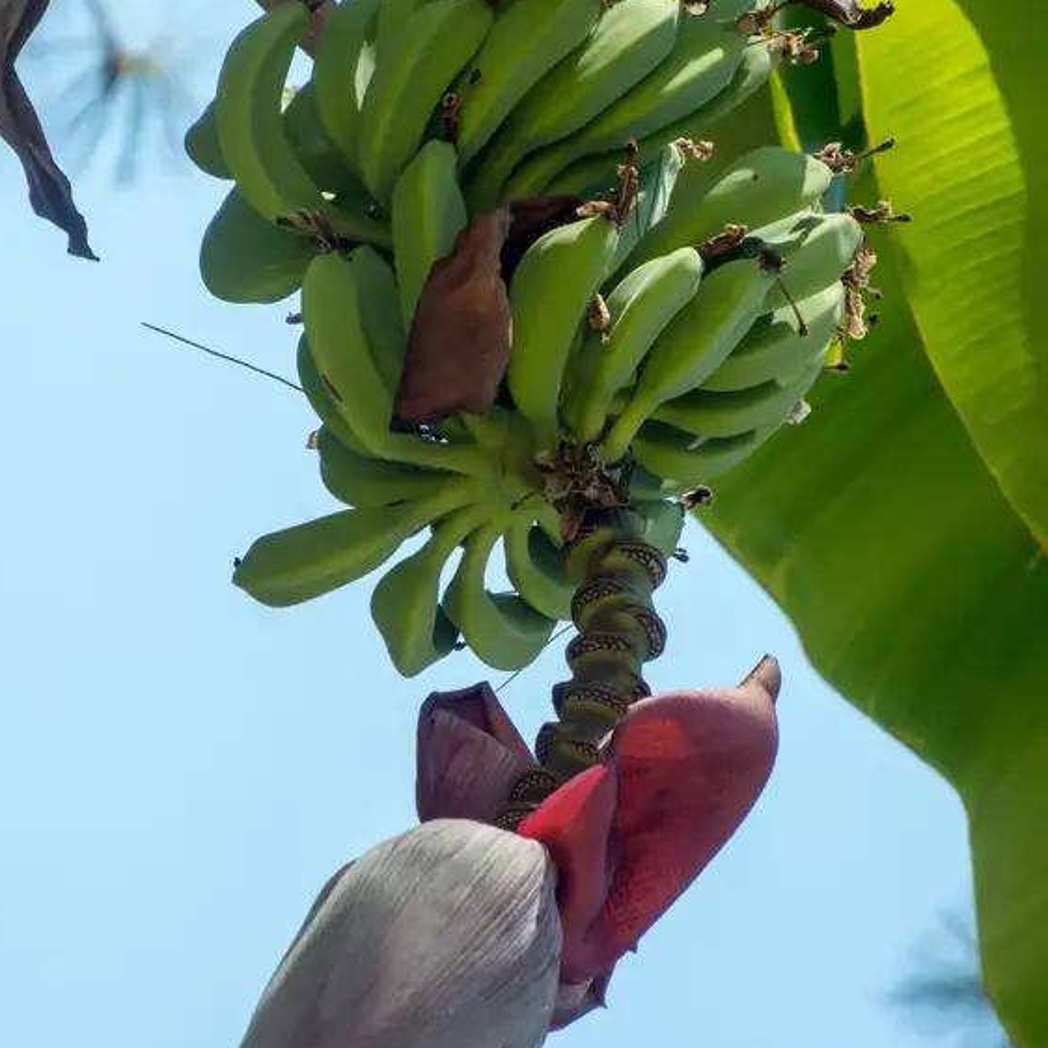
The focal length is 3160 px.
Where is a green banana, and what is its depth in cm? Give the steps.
Position in the image: (648, 144)
Opposite edges: (504, 196), (772, 69)
Size in the image = sqrt((772 - 504)^2 + (196 - 69)^2) = 297 px
Actual size: about 13.7 cm
Distance = focal length * actual size / size in the image = 3160 * 13.7 / 297 = 145.8 cm
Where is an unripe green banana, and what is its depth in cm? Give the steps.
Position in the image: (644, 105)
Opposite edges: (508, 196), (739, 34)
Size in the image = sqrt((739 - 508)^2 + (196 - 34)^2) = 282 px
Actual size: about 13.0 cm
Distance = focal length * actual size / size in the image = 3160 * 13.0 / 282 = 145.7 cm
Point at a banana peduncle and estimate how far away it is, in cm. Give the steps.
Position in the image: (599, 655)
Opposite edges: (513, 827), (640, 521)
Size in the image = sqrt((640 - 513)^2 + (827 - 521)^2) = 331 px
Actual size: about 13.6 cm
Distance = focal length * actual size / size in the image = 3160 * 13.6 / 331 = 129.8 cm
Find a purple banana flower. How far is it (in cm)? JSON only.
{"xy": [467, 950], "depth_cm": 113.5}
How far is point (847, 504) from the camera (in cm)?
179.7
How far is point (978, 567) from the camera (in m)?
1.752
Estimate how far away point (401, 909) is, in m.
1.143
